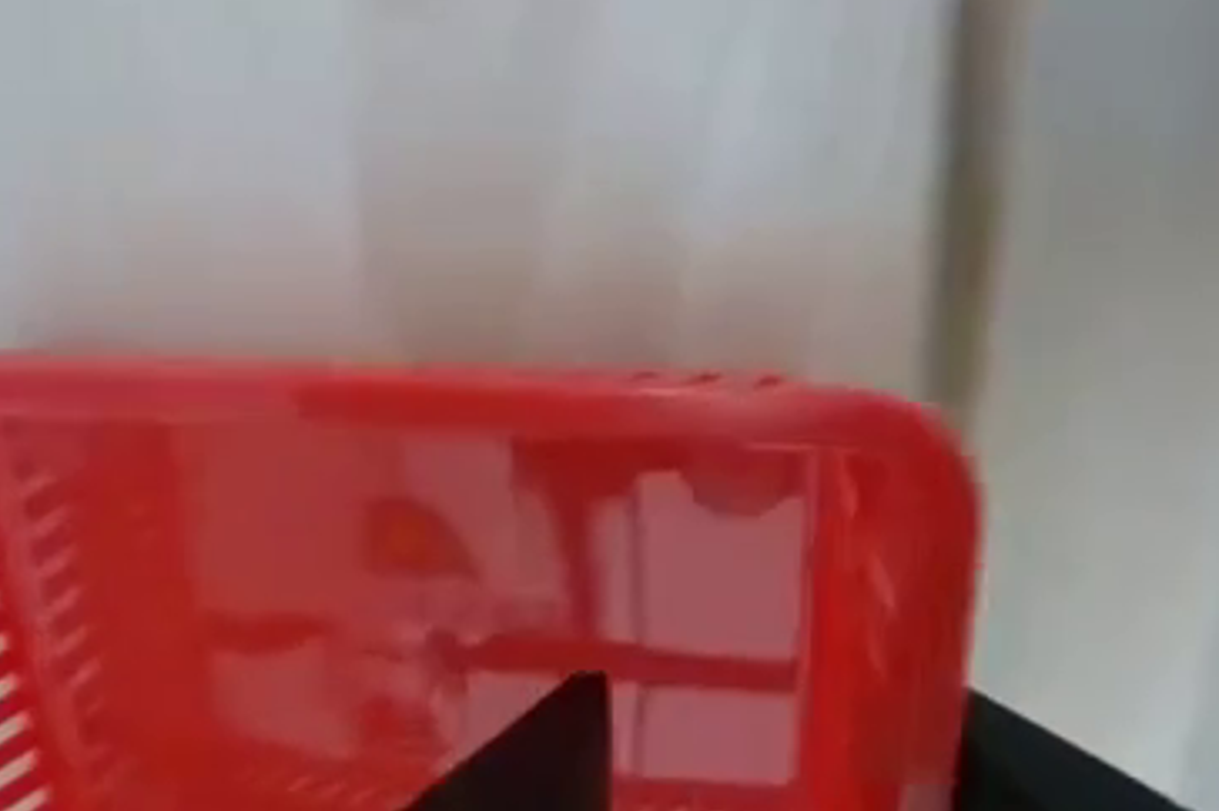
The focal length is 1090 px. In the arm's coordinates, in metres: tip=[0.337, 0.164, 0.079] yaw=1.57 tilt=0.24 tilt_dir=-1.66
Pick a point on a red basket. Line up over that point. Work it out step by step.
Red basket: pixel (48, 628)
Spot straight below the gripper: (814, 524)
Error right in the picture ≈ -0.135 m
Error up in the picture ≈ -0.025 m
Picture right, in the arm's axes = (cos(yaw), sin(yaw)) = (cos(1.57), sin(1.57)) = (0.001, 1.000)
Picture up, in the arm's axes = (-sin(yaw), cos(yaw)) = (-1.000, 0.001)
Move = error right · picture right + error up · picture up = -0.135 · (0.001, 1.000) + (-0.025) · (-1.000, 0.001) = (0.025, -0.135) m
New position = tip + move = (0.337, 0.164) + (0.025, -0.135) = (0.362, 0.029) m
Distance to move = √(0.025² + (-0.135)²) = 0.137 m
Lined up before the move (within 0.02 m)? 0.137 ≥ 0.02, so no
